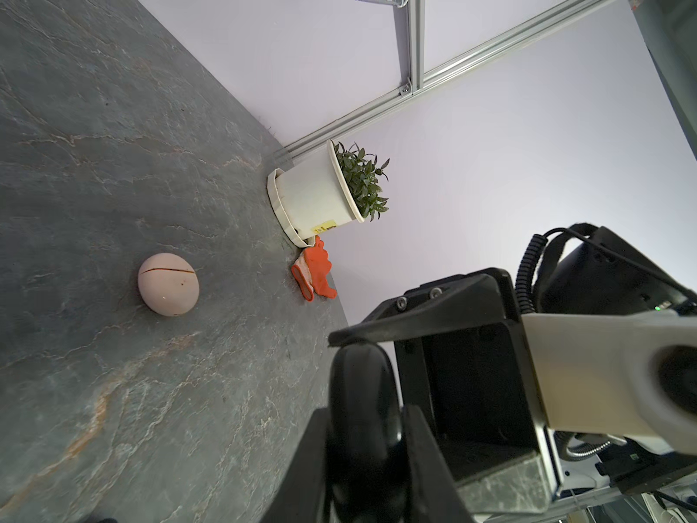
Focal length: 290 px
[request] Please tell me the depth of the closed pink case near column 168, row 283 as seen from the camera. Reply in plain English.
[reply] Its depth is about 23.7 cm.
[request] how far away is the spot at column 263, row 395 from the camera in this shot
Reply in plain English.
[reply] I'd estimate 33.1 cm.
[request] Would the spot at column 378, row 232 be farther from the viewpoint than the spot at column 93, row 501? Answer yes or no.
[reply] Yes.
